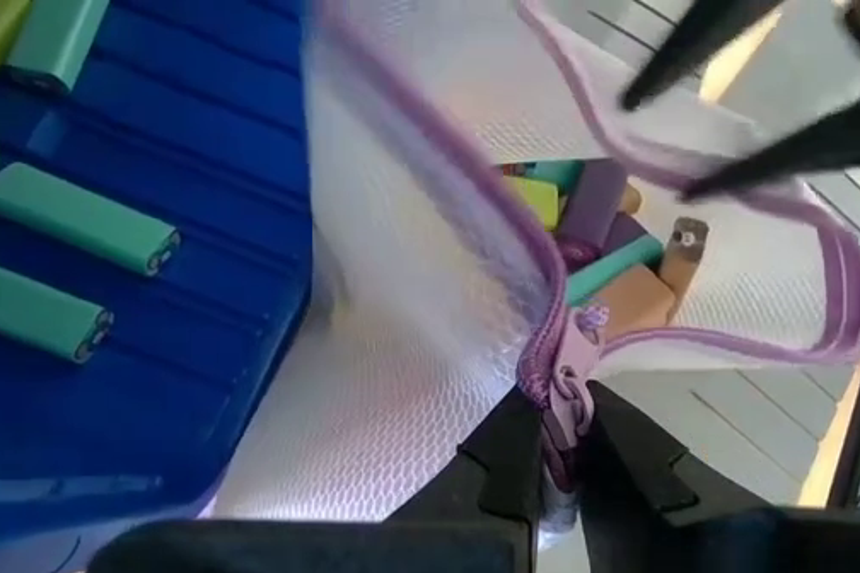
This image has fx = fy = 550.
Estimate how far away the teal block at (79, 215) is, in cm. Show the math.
True span ≈ 2.5 cm
Edges: (68, 242), (89, 192)
Span in the image = √((89 − 68)² + (242 − 192)²) = 54 px
Distance = focal length × true span ÷ span in the image = 550 × 2.5 ÷ 54 = 25.5 cm
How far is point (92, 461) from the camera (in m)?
0.236
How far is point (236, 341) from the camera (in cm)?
26.2
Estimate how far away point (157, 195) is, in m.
0.266
